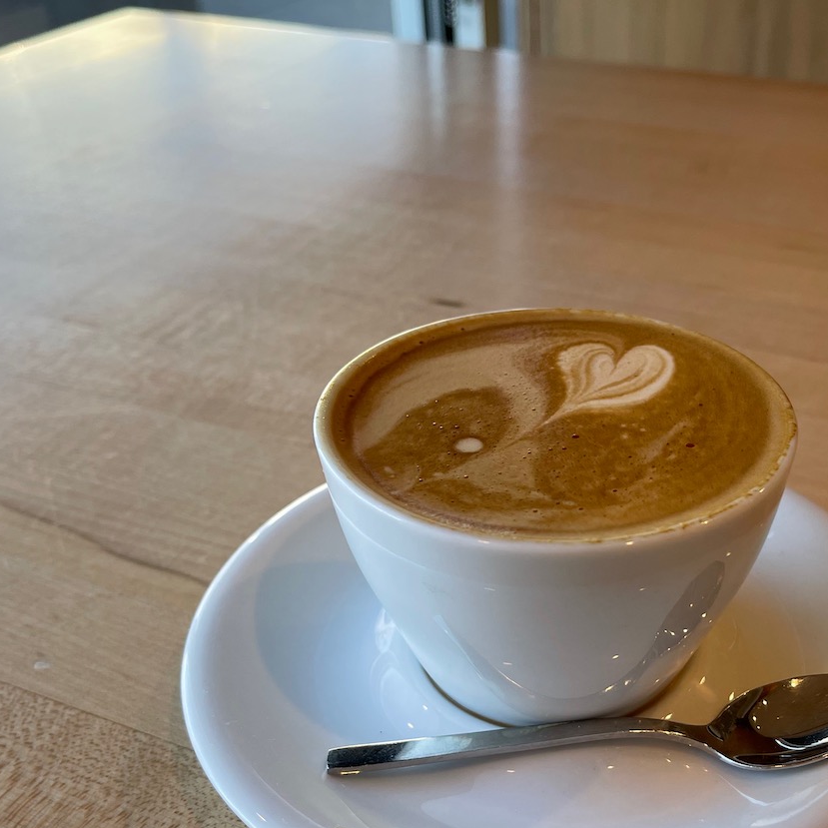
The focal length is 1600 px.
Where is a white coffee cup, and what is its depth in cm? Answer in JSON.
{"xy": [543, 587], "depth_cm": 30.1}
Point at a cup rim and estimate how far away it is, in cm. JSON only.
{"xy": [513, 541], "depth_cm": 29.6}
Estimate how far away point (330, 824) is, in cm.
30.5
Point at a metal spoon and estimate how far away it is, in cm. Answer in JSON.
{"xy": [732, 733], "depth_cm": 32.4}
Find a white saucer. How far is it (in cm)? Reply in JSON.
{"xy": [540, 805], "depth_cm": 31.4}
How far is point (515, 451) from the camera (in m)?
0.332
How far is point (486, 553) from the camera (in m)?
0.297
